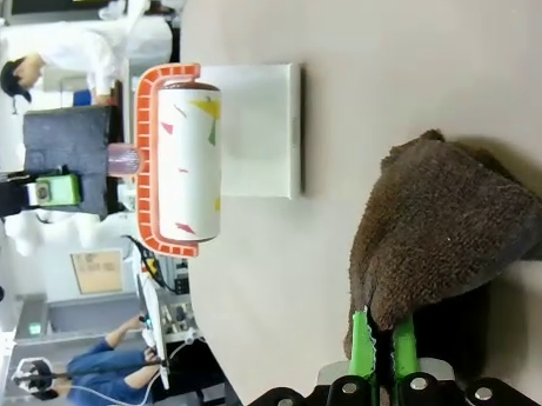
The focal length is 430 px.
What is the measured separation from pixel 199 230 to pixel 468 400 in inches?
8.65

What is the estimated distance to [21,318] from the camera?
471.2cm

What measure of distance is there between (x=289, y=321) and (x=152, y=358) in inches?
79.69

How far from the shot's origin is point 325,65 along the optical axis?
0.952 feet

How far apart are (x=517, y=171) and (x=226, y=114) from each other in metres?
0.216

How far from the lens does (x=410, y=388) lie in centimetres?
9.2

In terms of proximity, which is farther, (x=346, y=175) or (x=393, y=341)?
(x=346, y=175)

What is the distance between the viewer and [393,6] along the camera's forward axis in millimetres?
216

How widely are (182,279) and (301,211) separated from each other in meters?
1.865

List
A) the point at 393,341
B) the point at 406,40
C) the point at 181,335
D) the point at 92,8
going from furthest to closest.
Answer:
the point at 92,8 → the point at 181,335 → the point at 406,40 → the point at 393,341

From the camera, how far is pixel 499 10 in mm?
152

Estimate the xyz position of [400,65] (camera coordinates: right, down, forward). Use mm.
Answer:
(69, -75, 218)

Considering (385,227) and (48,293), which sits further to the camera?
(48,293)

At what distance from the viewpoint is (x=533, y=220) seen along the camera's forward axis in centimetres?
11.9

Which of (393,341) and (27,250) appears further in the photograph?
(27,250)

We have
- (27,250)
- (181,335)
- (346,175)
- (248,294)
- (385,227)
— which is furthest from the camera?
(181,335)

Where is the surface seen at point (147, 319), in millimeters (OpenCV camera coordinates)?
(-707, 655, 2313)

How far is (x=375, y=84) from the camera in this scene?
0.240 m

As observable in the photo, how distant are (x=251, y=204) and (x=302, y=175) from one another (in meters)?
0.127

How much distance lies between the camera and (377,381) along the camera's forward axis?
0.115 m

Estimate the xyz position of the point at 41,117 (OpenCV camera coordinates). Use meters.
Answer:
(-0.178, -0.066, 0.296)

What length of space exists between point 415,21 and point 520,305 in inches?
5.85

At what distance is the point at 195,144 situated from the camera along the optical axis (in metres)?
0.268
